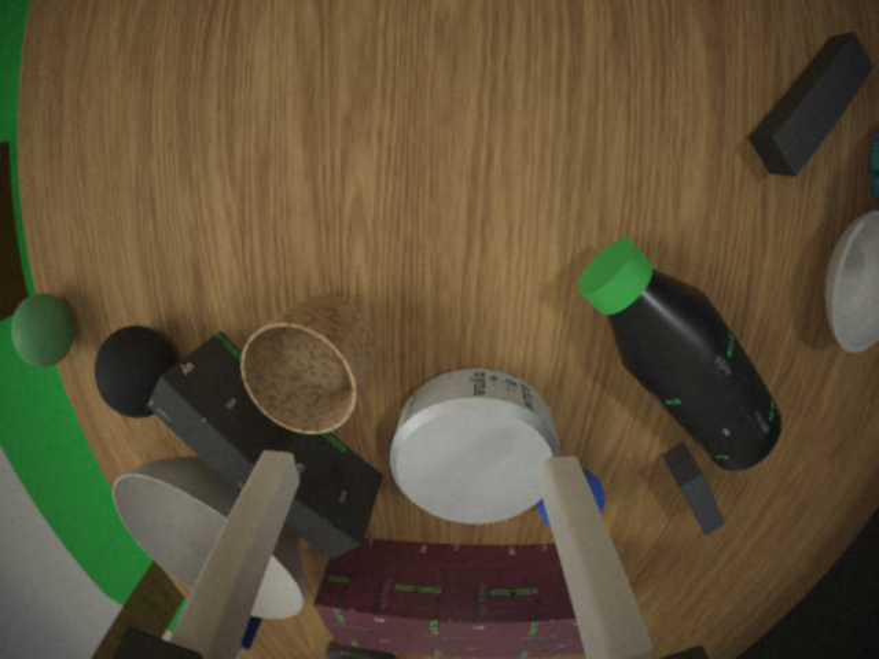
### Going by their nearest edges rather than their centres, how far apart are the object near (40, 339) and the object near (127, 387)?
61 millimetres

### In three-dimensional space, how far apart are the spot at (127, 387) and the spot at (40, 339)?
110 millimetres

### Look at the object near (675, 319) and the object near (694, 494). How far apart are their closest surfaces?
8 millimetres

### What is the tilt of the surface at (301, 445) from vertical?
0°

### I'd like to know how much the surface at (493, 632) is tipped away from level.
0°

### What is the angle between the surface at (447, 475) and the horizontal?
0°

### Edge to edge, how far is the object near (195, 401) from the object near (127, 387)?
8 millimetres

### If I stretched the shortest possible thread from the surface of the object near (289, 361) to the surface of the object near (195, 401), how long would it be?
20 millimetres

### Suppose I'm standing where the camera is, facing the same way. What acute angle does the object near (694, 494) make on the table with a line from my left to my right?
50°

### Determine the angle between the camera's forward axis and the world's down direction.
23°

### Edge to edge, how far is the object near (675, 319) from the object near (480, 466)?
43 millimetres

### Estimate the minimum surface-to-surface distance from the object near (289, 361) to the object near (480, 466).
24 millimetres

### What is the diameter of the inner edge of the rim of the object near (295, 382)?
52 millimetres

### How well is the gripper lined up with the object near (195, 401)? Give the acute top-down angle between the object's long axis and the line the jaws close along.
45°

